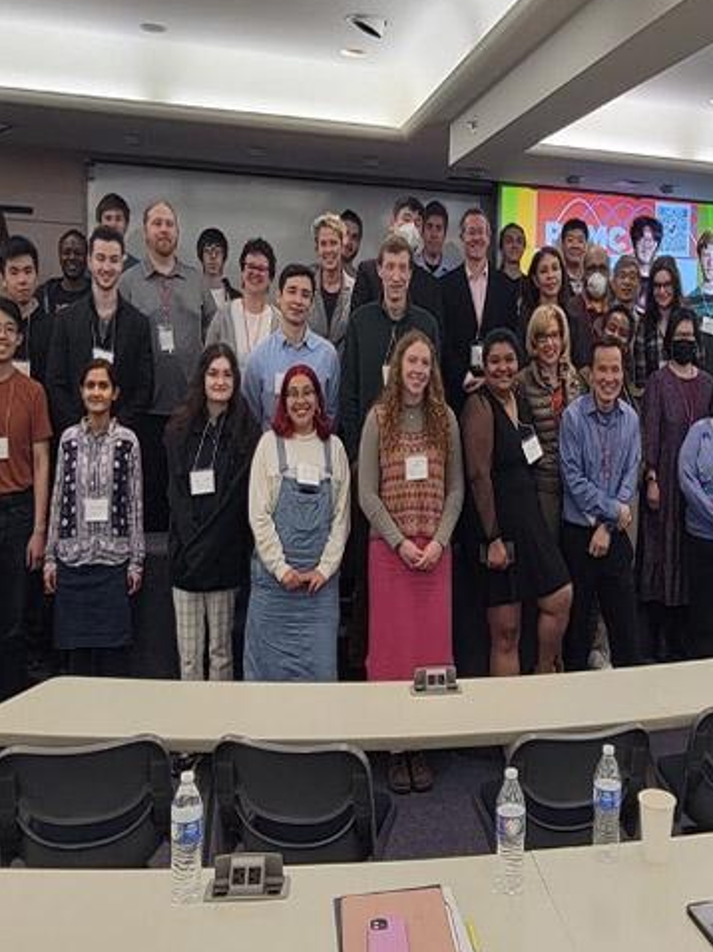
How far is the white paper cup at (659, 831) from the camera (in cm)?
164.6
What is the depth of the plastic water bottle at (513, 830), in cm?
157.9
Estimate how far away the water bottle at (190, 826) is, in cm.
154.7
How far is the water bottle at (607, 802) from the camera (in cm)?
175.3
